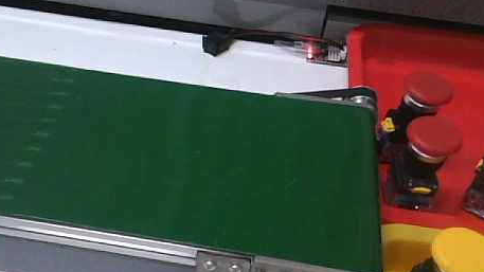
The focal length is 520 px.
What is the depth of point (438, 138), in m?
0.36
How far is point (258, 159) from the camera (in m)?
0.36
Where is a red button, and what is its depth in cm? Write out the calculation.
Position in the image: (431, 88)
Edges: (404, 82), (452, 94)
Apparent size = √((452 − 404)² + (94 − 82)²) = 49 px
Actual size ≈ 3.6 cm
Distance from the camera = focal length × actual size / apparent size = 520 × 3.6 / 49 = 38.2 cm
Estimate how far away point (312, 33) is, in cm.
55.5
